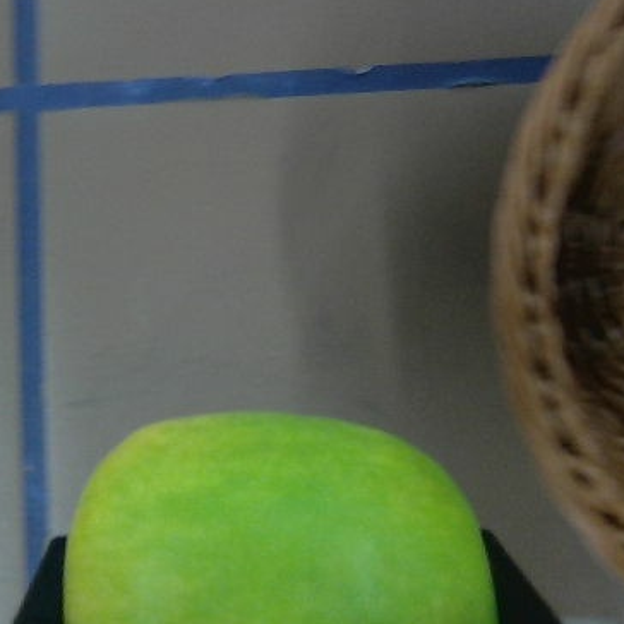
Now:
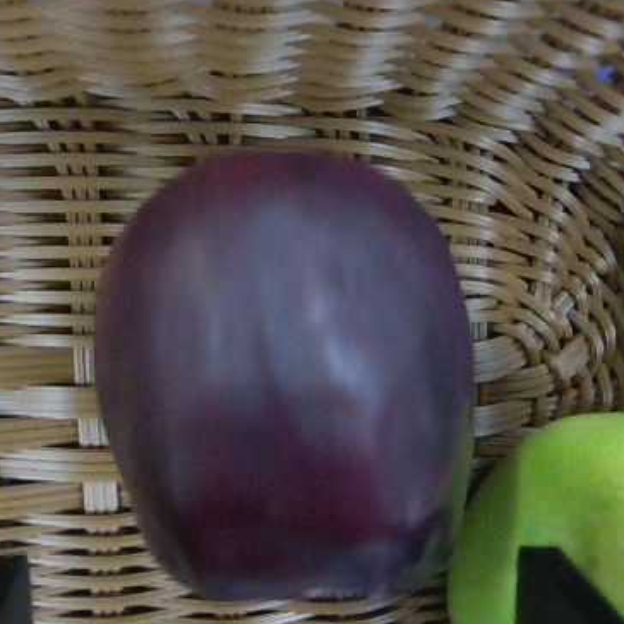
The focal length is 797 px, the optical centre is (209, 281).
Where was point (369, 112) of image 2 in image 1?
out of view
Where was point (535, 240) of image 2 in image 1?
out of view
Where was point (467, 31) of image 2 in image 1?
out of view
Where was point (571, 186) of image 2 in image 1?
out of view
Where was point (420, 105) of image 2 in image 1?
out of view
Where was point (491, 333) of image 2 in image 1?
out of view
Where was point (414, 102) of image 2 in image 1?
out of view
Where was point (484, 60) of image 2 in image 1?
out of view
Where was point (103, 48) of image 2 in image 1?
out of view
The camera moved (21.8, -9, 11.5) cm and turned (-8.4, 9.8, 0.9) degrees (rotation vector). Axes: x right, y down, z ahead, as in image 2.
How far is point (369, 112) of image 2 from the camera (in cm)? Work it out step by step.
In image 1: out of view, so can't triangulate
Depth ≈ 19.9 cm
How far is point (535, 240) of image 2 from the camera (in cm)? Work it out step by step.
In image 1: out of view, so can't triangulate
Depth ≈ 21.0 cm
